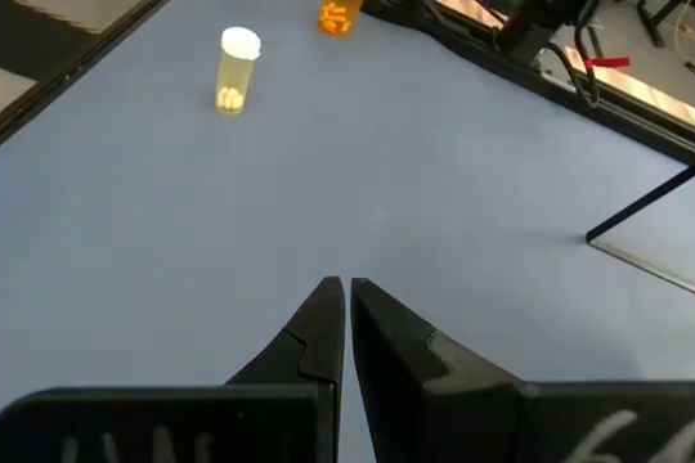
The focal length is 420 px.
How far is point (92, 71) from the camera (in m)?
0.313
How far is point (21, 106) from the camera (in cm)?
27.7
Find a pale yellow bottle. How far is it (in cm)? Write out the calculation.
Location: (238, 39)
Edges: (233, 113), (242, 27)
Span in pixels = √((242 - 233)² + (113 - 27)²) = 86 px
Actual span ≈ 6.3 cm
Depth = focal length · actual span / span in pixels = 420 · 6.3 / 86 = 30.8 cm
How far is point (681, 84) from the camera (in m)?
2.974
